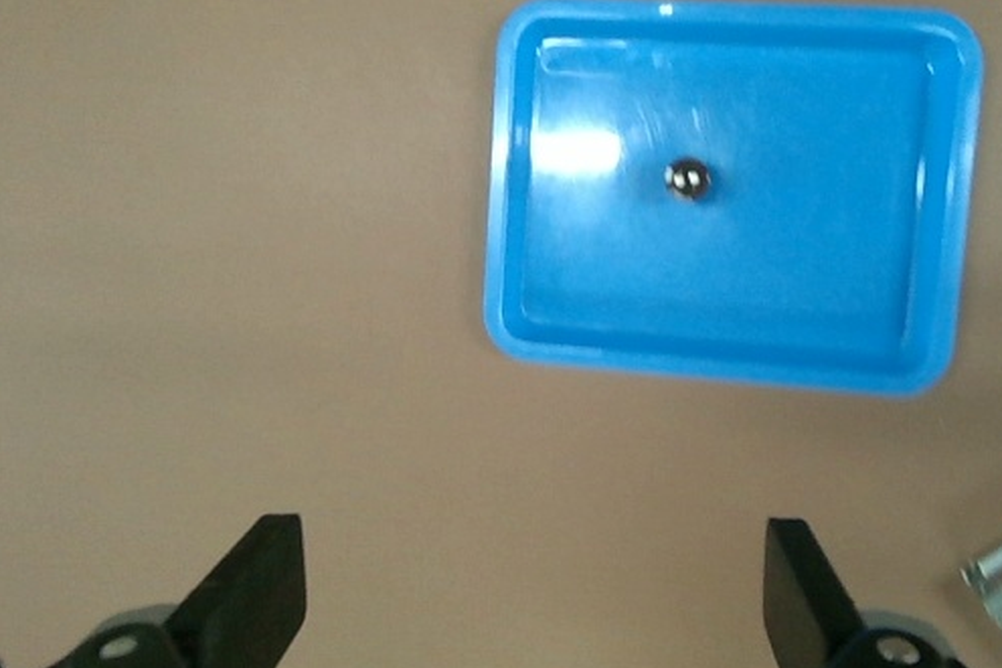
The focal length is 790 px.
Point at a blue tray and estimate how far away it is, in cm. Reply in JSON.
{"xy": [812, 130], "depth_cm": 56.7}
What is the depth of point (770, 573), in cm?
14.7
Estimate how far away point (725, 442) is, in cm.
59.6
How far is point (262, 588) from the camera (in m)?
0.131
